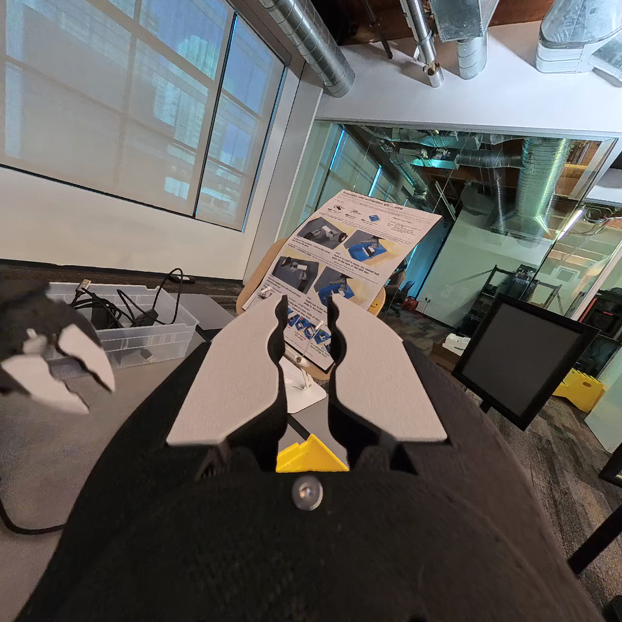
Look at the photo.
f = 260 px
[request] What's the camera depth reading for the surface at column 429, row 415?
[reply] 0.07 m
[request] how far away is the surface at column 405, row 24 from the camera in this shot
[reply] 2.62 m
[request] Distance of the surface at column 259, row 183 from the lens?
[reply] 3.49 m
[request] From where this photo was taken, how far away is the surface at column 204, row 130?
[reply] 2.82 m
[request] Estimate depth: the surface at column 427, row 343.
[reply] 4.56 m
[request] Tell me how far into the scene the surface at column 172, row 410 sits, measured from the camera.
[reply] 0.07 m
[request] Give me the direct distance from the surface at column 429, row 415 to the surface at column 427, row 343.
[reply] 4.94 m
